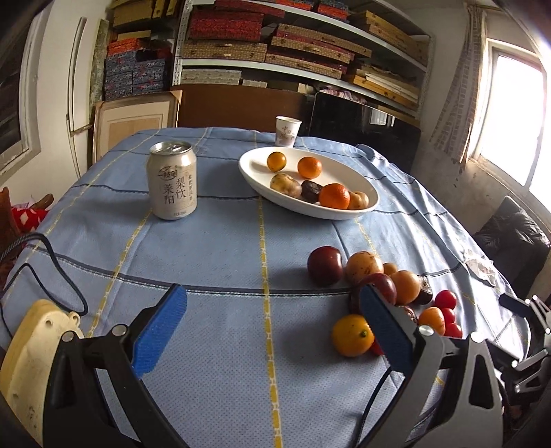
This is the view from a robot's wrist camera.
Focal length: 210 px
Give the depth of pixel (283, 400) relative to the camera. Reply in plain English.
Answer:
Roughly 4.5 inches from the viewpoint.
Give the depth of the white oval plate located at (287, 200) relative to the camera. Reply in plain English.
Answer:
Roughly 10.7 inches from the viewpoint.
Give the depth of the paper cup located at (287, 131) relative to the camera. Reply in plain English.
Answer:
Roughly 21.4 inches from the viewpoint.
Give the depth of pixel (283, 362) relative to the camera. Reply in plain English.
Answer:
Roughly 5.6 inches from the viewpoint.
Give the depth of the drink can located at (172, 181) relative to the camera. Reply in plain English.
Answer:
Roughly 8.7 inches from the viewpoint.
